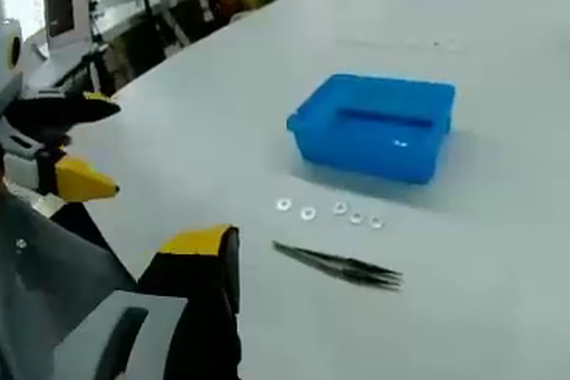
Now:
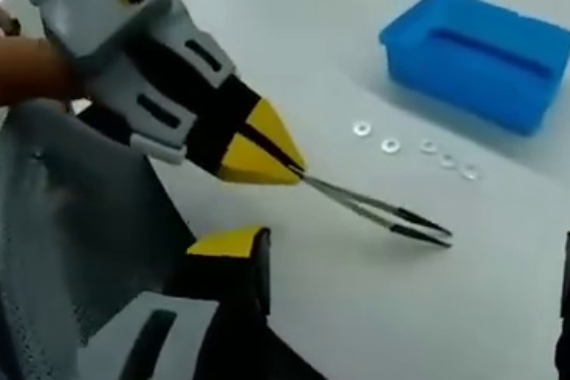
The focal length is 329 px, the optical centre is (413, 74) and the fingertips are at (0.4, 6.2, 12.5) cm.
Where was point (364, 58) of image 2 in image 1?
[280, 145]
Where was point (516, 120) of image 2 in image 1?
[410, 173]
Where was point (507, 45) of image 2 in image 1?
[397, 110]
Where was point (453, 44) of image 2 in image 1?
[351, 119]
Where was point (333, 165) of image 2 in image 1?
[263, 237]
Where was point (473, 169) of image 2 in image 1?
[378, 221]
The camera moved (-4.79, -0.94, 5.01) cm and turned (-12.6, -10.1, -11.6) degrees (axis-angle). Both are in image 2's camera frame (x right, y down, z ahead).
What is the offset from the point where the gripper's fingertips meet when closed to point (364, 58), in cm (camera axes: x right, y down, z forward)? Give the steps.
Same point in image 1: (280, 145)
Lens distortion: too large to triangulate
Depth ≈ 36.2 cm
Right of the camera = (x - centre x) · depth / focal length = (364 - 413) · 36.2 / 329 = -5.4 cm
Down from the camera = (y - centre y) · depth / focal length = (58 - 74) · 36.2 / 329 = -1.8 cm
From the fingertips = (right, down, depth) - fingertips = (-5.4, -1.8, 36.2) - (0.4, 6.2, 12.5) = (-5.8, -8.0, 23.7) cm
Between the fingers? no
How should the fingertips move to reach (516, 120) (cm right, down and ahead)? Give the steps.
Same point in image 1: (410, 173)
Lens distortion: too large to triangulate
Depth ≈ 27.0 cm
Right of the camera ≈ 8.8 cm
Down from the camera ≈ 3.9 cm
From the fingertips = (right, down, depth) - fingertips = (8.8, 3.9, 27.0) - (0.4, 6.2, 12.5) = (8.4, -2.3, 14.5) cm
Between the fingers? no
